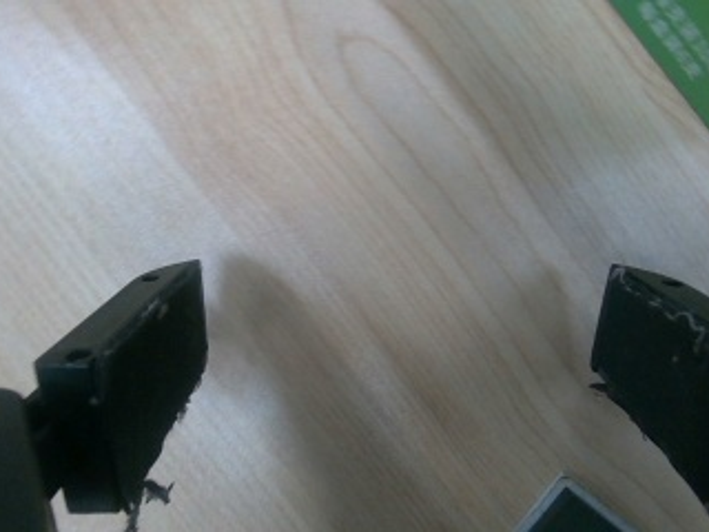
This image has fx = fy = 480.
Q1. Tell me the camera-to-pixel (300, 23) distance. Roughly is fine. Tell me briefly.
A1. Roughly 11 cm from the viewpoint.

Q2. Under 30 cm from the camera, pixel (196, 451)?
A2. Yes.

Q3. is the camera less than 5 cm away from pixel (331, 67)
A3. No.

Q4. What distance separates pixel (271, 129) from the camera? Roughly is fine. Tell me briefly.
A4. The depth is 11 cm.

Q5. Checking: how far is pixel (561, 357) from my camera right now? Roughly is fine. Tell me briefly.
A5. Somewhere near 11 cm.

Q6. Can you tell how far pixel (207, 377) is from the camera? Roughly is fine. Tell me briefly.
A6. Maybe 11 cm.

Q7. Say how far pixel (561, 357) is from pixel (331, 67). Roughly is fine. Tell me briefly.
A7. Looks like 8 cm.

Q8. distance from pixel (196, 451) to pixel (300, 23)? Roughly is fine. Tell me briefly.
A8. It's about 10 cm.

